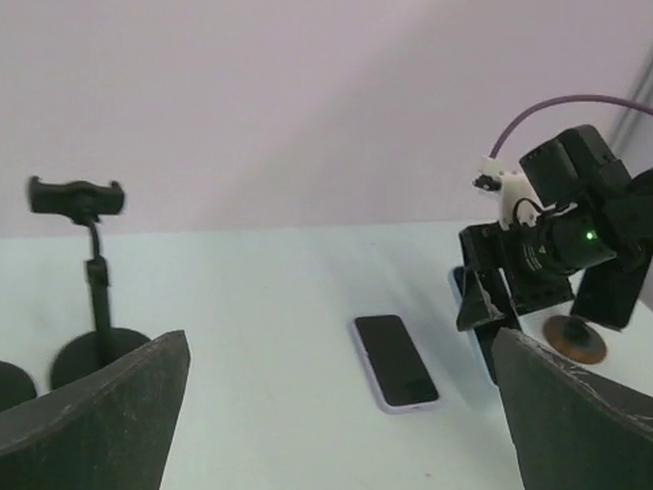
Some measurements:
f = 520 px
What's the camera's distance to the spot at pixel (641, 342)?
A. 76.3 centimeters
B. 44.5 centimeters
A
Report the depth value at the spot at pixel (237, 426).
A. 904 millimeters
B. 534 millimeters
B
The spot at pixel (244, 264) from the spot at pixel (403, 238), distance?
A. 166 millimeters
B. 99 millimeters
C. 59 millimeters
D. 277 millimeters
D
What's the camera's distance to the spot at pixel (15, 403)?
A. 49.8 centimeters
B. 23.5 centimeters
A
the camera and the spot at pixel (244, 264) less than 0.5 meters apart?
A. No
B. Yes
A
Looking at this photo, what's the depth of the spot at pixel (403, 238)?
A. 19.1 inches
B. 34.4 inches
B
